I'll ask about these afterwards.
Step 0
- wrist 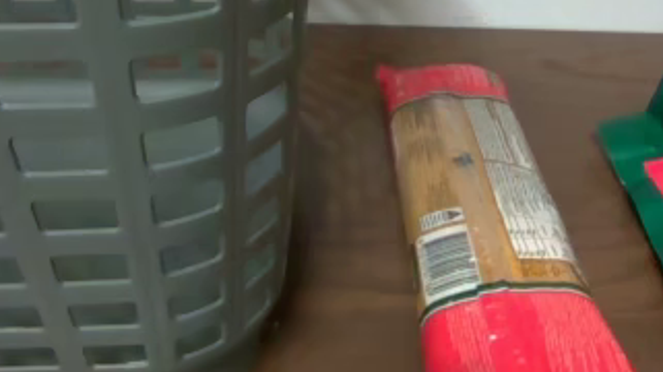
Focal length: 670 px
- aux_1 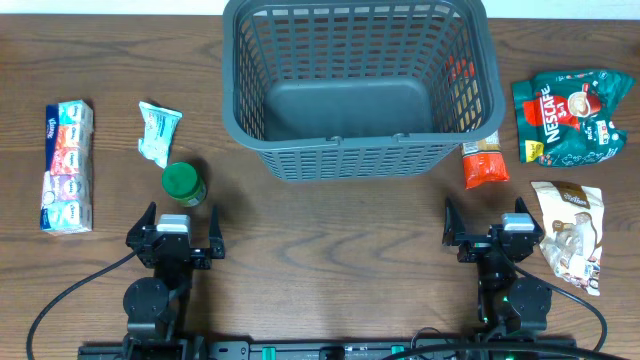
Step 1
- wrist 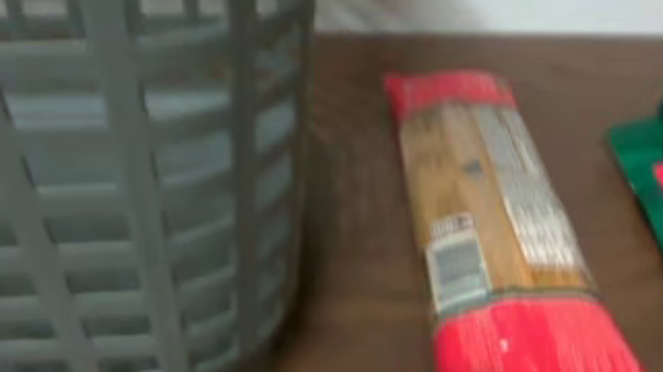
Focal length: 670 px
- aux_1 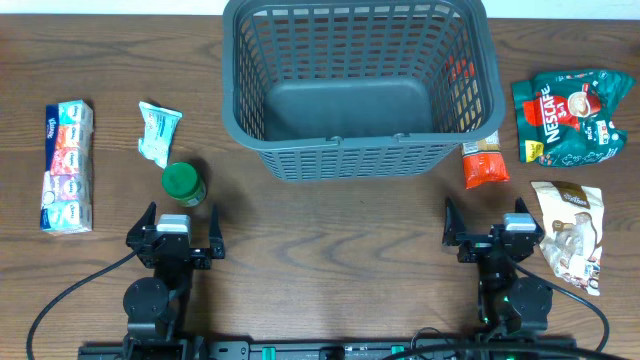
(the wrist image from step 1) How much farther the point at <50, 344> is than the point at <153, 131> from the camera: 0.07 m.
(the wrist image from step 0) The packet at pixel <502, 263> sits 0.31 m from the camera.
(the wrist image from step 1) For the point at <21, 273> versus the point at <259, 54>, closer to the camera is the point at <259, 54>.
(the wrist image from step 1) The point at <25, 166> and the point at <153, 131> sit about 0.04 m from each other.
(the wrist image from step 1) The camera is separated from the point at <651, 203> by 0.38 m.
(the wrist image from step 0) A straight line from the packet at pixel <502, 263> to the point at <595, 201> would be 0.13 m long.
